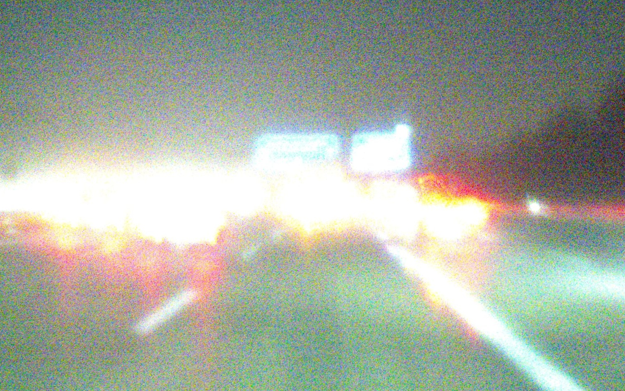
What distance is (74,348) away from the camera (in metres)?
14.0

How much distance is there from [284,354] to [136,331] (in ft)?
9.32

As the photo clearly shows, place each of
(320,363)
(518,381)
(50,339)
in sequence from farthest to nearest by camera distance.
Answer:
(50,339) → (320,363) → (518,381)

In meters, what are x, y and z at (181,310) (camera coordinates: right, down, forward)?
(-1.67, 1.45, 18.45)

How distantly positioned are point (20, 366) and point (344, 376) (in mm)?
2835

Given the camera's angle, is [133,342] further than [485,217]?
No

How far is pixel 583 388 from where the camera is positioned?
11.1 meters

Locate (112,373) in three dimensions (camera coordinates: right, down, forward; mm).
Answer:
(-1609, 1423, 11676)

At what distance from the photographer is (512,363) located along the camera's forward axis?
502 inches

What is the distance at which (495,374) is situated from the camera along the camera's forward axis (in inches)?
477

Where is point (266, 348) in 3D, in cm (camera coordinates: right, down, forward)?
(-45, 147, 1400)

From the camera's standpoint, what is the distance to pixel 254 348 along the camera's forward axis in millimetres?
13720

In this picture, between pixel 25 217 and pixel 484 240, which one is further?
pixel 25 217

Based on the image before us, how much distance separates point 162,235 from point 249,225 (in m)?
1.96

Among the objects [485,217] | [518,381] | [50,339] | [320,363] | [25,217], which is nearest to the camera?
[518,381]

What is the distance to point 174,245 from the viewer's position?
1279 inches

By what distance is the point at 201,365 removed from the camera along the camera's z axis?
40.1 ft

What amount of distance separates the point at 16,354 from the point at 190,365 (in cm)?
208

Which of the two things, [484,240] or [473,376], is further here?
[484,240]

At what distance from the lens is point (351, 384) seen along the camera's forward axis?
1121 centimetres

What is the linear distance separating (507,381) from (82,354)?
13.9 ft

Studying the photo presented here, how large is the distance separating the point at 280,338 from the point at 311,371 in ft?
8.25

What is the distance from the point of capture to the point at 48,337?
581 inches
